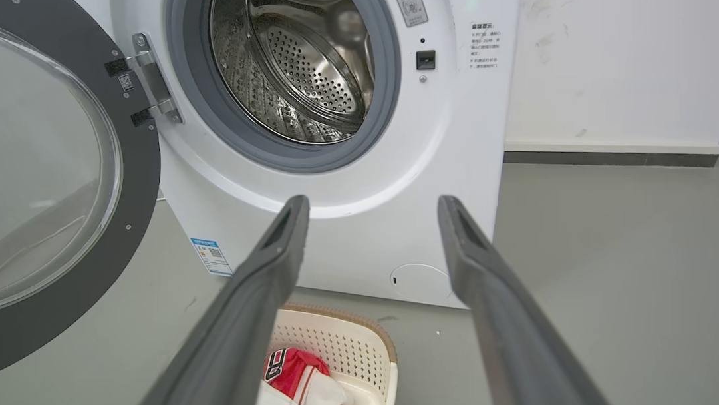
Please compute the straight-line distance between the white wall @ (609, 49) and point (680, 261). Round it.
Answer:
around 21 inches
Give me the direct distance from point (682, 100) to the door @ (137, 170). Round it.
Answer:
around 50 inches
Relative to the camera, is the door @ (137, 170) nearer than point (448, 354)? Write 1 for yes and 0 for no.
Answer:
1
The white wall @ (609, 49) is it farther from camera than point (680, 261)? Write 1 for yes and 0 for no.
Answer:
1
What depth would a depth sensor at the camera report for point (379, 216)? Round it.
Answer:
around 21 inches
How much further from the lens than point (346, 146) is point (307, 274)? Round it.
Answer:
around 8 inches
